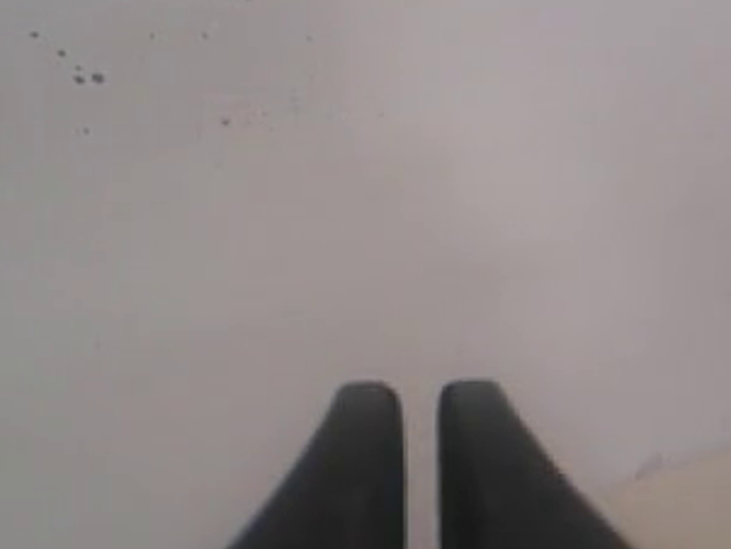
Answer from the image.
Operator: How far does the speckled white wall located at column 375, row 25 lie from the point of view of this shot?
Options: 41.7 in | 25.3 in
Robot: 25.3 in
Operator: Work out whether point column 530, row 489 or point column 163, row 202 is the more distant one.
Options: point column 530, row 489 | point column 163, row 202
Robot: point column 163, row 202
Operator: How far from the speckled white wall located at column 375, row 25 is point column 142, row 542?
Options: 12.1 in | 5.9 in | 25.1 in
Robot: 12.1 in
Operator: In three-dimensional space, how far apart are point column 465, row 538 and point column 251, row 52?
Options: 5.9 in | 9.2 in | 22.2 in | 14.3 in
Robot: 22.2 in
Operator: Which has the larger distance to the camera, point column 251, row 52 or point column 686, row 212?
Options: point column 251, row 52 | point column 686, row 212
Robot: point column 686, row 212
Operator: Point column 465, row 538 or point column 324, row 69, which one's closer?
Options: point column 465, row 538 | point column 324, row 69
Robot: point column 465, row 538
